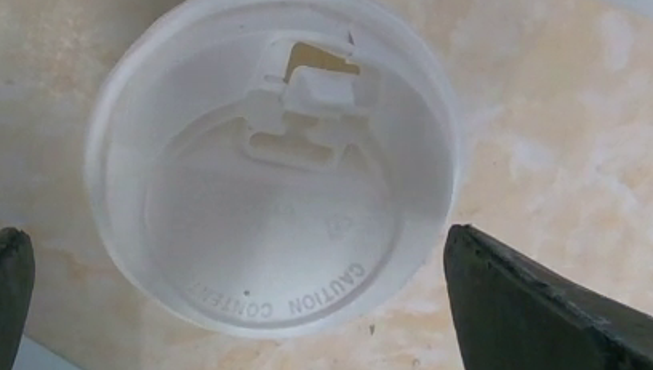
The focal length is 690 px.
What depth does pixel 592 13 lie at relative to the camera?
0.281m

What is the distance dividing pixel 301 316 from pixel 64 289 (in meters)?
0.158

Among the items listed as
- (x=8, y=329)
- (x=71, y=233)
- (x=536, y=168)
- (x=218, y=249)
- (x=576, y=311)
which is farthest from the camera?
(x=536, y=168)

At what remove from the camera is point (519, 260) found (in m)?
0.125

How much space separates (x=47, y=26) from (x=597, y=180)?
236 mm

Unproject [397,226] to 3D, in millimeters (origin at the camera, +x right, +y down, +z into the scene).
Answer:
(16, 9, 161)

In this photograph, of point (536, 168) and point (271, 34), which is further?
point (536, 168)

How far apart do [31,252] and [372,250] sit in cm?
7.6

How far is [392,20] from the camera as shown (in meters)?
0.142

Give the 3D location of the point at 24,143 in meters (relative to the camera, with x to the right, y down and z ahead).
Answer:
(-0.117, -0.016, 0.257)

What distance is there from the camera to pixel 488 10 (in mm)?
272

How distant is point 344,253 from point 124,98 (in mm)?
61

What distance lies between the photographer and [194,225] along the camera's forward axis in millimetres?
154

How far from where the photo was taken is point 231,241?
0.157 metres

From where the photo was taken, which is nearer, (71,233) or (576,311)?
(576,311)

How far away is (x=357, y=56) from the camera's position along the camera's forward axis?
142 millimetres

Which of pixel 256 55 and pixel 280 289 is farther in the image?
pixel 280 289

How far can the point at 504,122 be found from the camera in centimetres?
29.2

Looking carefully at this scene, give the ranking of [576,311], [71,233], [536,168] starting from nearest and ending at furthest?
[576,311] < [71,233] < [536,168]

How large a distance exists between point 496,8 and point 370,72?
148mm

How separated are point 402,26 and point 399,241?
49mm

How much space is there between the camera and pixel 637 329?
97 mm

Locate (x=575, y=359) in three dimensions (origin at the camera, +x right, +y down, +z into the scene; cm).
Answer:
(3.2, 2.3, 9.6)
